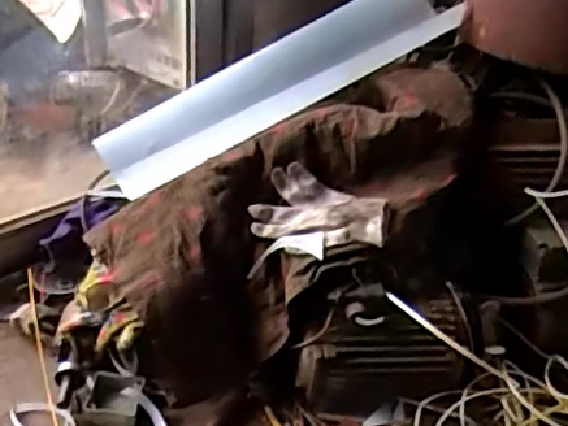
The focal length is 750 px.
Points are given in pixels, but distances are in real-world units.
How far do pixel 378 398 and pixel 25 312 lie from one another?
1.840 feet

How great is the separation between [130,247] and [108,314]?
0.10 metres

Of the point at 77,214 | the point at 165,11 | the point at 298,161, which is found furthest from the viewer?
the point at 165,11

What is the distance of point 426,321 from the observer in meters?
1.02

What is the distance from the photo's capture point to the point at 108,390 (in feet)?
3.51

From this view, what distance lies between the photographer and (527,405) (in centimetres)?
107.2

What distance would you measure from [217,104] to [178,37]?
1.475ft

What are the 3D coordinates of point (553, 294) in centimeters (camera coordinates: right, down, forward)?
(40.5, 12.2, 111.2)

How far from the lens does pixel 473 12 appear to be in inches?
47.70

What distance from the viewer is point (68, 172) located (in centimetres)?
163.3

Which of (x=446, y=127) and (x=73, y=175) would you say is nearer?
(x=446, y=127)

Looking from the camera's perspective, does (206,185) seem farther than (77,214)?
No

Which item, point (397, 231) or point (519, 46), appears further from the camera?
point (519, 46)

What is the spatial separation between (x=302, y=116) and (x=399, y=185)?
0.17 m

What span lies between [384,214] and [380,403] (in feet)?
0.91

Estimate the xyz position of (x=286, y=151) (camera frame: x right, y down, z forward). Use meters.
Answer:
(0.004, -0.089, 1.081)

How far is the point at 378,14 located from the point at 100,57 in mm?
650

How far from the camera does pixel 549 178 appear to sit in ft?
3.72

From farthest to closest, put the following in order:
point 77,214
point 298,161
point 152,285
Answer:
point 77,214 > point 298,161 > point 152,285

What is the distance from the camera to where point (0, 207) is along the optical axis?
1430 millimetres

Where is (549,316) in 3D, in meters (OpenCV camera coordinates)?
(0.402, 0.157, 1.119)

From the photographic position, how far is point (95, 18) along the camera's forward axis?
1500 millimetres

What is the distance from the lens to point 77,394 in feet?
3.55
